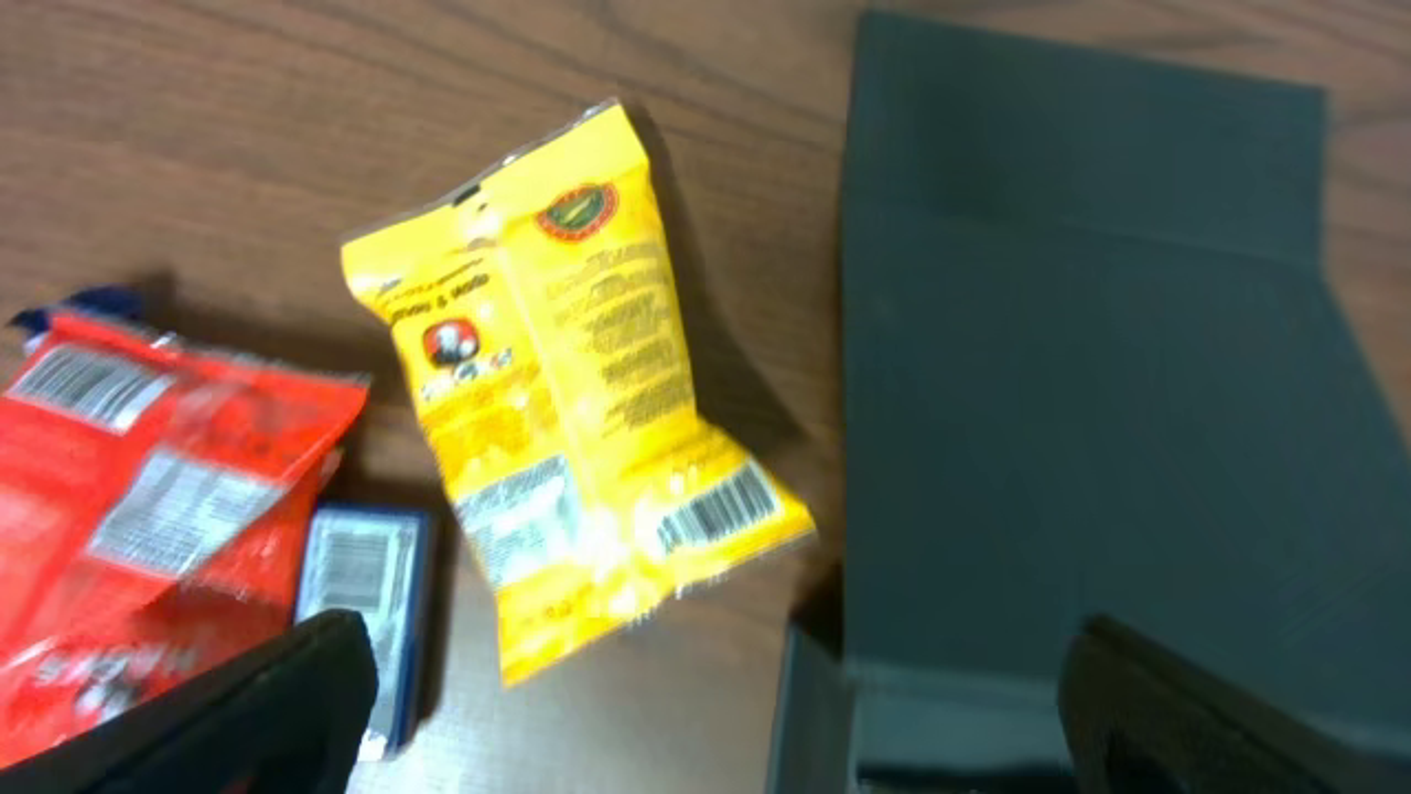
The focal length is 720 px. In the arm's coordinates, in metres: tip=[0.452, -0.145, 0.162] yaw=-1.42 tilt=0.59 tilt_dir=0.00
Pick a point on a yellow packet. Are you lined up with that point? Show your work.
Yellow packet: pixel (614, 499)
Spot straight below the gripper: (667, 560)
Offset right in the picture ≈ -0.017 m
Offset up in the picture ≈ 0.019 m
Picture right, in the arm's axes = (cos(yaw), sin(yaw)) = (cos(-1.42), sin(-1.42)) = (0.150, -0.989)
Picture up, in the arm's axes = (-sin(yaw), cos(yaw)) = (0.989, 0.150)
Move = offset right · picture right + offset up · picture up = -0.017 · (0.150, -0.989) + 0.019 · (0.989, 0.150) = (0.016, 0.020) m
New position = tip + move = (0.452, -0.145) + (0.016, 0.020) = (0.468, -0.125) m
Length of the move = √(0.016² + 0.020²) = 0.026 m
Lined up (within 0.02 m)? 0.026 ≥ 0.02, so no
